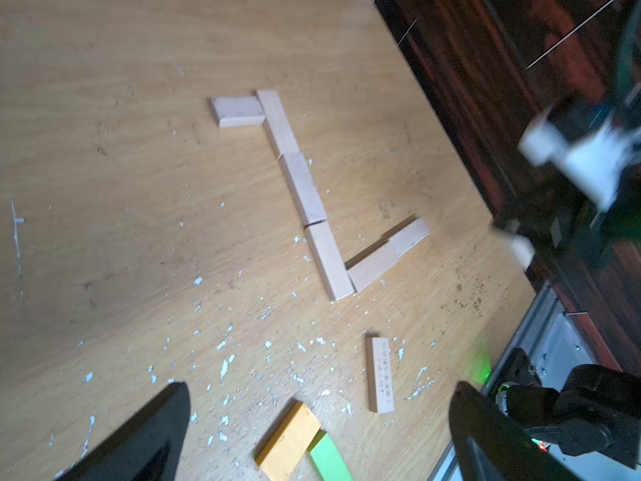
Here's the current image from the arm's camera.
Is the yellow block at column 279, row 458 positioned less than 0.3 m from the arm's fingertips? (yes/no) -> yes
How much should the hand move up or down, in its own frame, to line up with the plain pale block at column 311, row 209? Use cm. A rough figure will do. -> down 3
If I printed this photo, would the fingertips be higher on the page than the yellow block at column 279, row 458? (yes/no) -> yes
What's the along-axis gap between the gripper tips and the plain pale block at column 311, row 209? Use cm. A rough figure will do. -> 26
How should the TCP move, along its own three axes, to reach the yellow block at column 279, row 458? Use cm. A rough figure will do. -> left 3, down 18, forward 7
